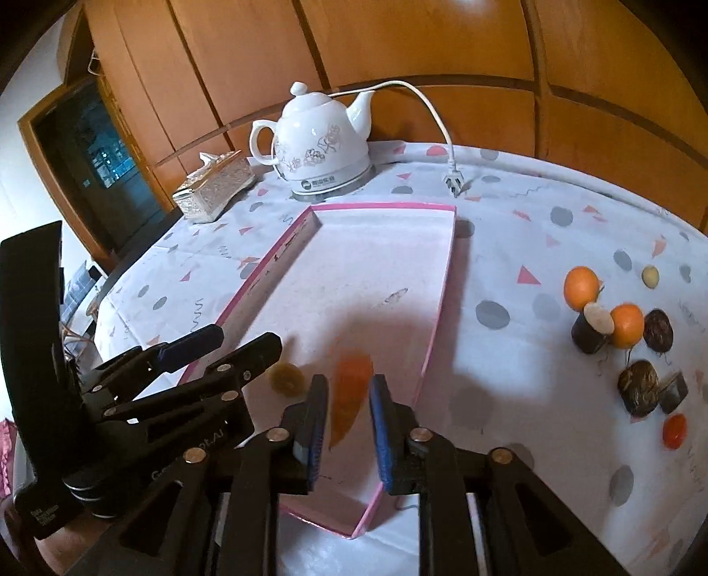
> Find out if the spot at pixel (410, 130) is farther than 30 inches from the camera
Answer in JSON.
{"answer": false}
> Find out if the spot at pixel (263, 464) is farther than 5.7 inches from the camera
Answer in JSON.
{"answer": false}
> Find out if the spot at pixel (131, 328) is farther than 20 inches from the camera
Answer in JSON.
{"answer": false}
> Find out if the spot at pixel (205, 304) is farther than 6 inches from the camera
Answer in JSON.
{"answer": true}
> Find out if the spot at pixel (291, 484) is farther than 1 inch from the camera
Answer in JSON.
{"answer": true}
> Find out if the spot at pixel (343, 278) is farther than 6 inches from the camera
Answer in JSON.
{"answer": true}
